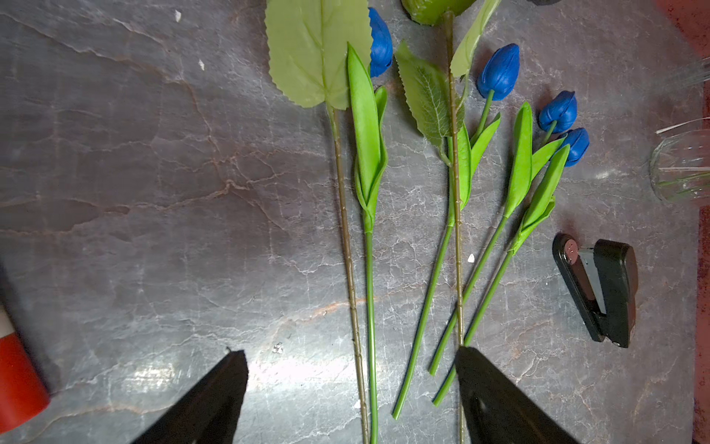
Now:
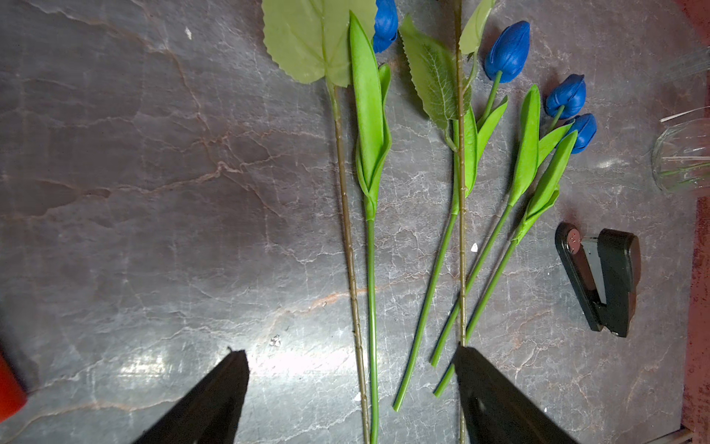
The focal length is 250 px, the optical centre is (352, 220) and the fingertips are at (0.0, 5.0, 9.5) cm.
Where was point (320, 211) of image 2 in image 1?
[321, 224]
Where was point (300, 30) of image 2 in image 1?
[301, 61]
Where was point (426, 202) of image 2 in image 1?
[423, 215]
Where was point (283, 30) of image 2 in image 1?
[286, 61]
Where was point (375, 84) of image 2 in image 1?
[372, 107]
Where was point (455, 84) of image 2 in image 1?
[448, 104]
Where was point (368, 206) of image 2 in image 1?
[366, 219]
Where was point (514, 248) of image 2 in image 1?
[510, 258]
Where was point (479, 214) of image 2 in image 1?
[475, 225]
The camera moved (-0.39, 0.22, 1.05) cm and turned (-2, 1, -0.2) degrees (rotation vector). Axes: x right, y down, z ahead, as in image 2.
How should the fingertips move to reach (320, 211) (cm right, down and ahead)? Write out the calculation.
Same point in image 1: (321, 224)
Lens distortion: small
Without the rotation = (321, 224) rotated by (2, -1, 0.2) degrees = (317, 215)
Parallax in y = 215 − 211 = 4 px, too small to triangulate
Estimated depth ≈ 17.6 cm
Right of the camera = (x − centre x) × depth ÷ focal length = (320 − 352) × 17.6 ÷ 250 = -2.3 cm
Down from the camera = (y − centre y) × depth ÷ focal length = (211 − 220) × 17.6 ÷ 250 = -0.6 cm
From the fingertips = (right, down, depth) − fingertips = (-2.3, -0.6, 17.6) − (0.0, 5.0, 9.5) = (-2.3, -5.6, 8.1) cm
Between the fingers? no
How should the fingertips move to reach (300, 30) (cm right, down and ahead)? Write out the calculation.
Same point in image 1: (301, 61)
Lens distortion: small
Without the rotation = (301, 61) rotated by (2, -1, 0.2) degrees = (296, 48)
Parallax in y = 48 − 30 = 18 px
Pixels from centre = 48 − 220 = -172 px
Depth = (focal length × move down − pixels from centre × move ahead) ÷ parallax = (250 × 0.22 − (-172) × 1.05) ÷ 18 = (55 − (-180.6)) ÷ 18 = 235.6 ÷ 18 = 13.1 cm
Right of the camera ≈ -2.7 cm
Down from the camera ≈ -9.4 cm
From the fingertips = (right, down, depth) − fingertips = (-2.7, -9.4, 13.1) − (0.0, 5.0, 9.5) = (-2.7, -14.4, 3.6) cm
Between the fingers? no
